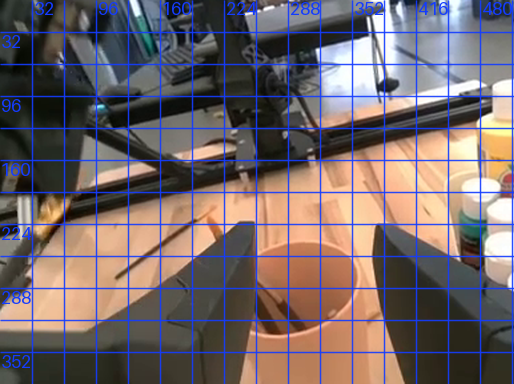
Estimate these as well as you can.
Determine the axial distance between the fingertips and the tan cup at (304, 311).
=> 139 mm
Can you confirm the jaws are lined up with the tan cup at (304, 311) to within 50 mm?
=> no
